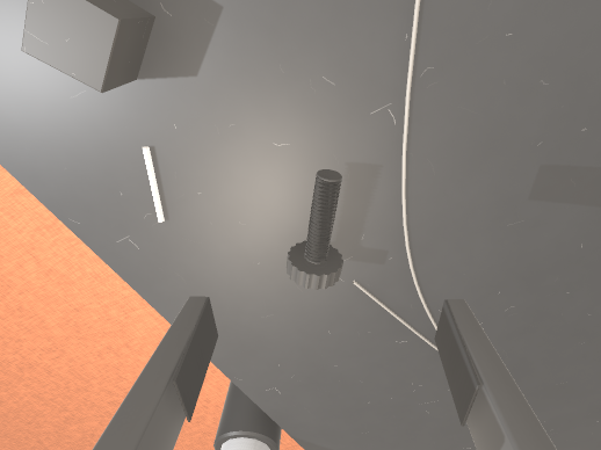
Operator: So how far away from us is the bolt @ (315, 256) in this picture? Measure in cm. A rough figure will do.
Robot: Approx. 29 centimeters.
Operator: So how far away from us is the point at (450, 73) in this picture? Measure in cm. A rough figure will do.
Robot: Approx. 23 centimeters.
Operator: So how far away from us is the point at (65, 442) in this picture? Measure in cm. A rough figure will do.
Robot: Approx. 224 centimeters.
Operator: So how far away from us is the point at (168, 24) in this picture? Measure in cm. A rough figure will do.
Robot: Approx. 23 centimeters.
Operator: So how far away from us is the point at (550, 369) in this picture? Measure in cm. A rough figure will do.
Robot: Approx. 39 centimeters.
